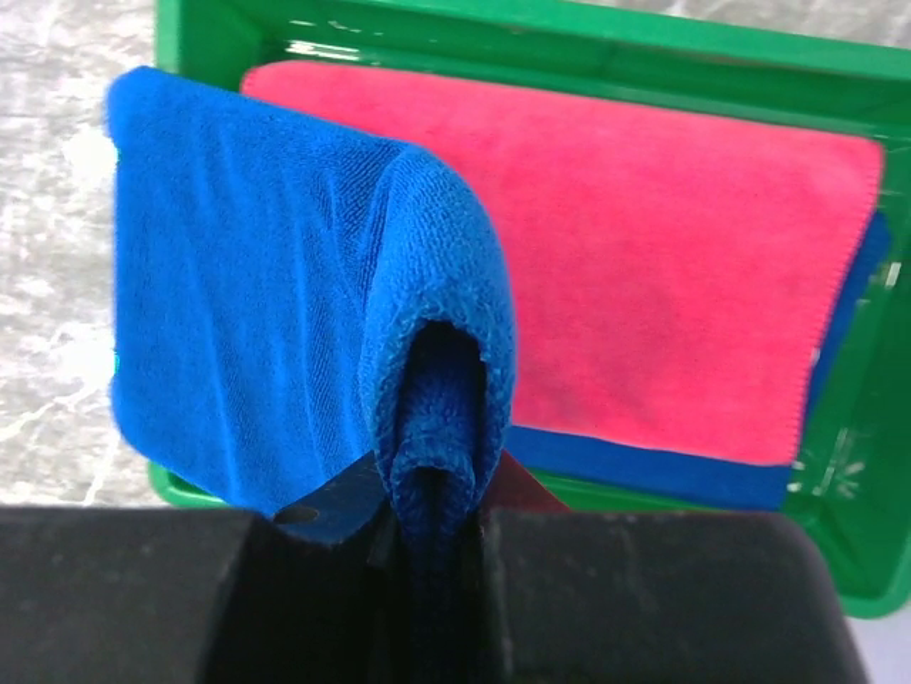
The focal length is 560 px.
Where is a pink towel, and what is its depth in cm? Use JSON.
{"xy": [678, 242], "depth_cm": 26.0}
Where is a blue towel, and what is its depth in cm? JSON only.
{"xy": [681, 476], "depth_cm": 29.1}
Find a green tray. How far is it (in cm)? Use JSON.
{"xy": [849, 498], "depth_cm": 29.2}
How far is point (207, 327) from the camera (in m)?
0.197
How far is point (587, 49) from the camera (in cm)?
22.8
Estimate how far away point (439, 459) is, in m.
0.079
